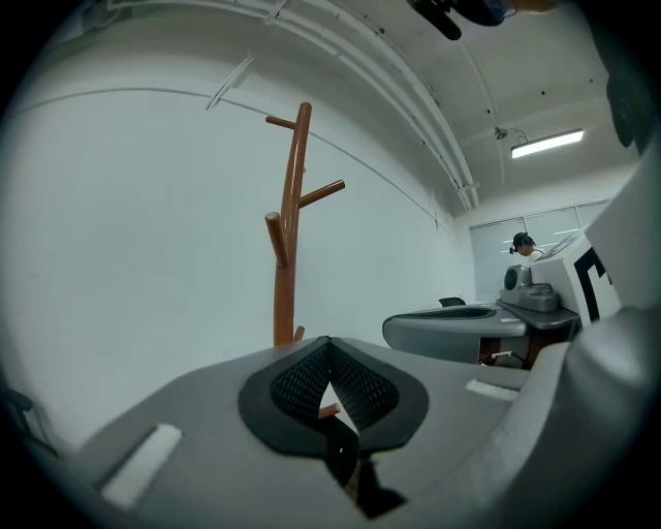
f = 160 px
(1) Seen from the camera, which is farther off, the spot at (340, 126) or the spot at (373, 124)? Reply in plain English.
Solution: Comparing how far the spot at (340, 126) and the spot at (373, 124) are from the camera, the farther is the spot at (373, 124).
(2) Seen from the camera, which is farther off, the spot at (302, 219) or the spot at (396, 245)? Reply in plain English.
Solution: Comparing how far the spot at (302, 219) and the spot at (396, 245) are from the camera, the farther is the spot at (396, 245).
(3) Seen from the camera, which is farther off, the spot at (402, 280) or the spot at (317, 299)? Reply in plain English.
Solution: Comparing how far the spot at (402, 280) and the spot at (317, 299) are from the camera, the farther is the spot at (402, 280).
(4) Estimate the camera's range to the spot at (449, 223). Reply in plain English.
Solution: The spot at (449, 223) lies at roughly 220.5 centimeters from the camera.
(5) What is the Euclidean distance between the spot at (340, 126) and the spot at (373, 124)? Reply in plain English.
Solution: In the real scene, the spot at (340, 126) and the spot at (373, 124) are separated by 61.4 centimeters, point to point.
